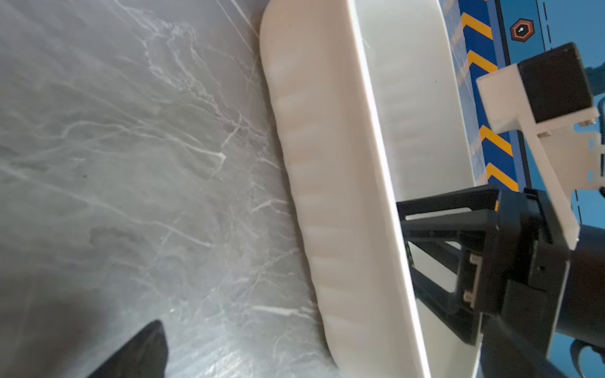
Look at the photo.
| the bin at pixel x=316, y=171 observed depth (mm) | 158 |
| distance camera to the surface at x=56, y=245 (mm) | 104 |
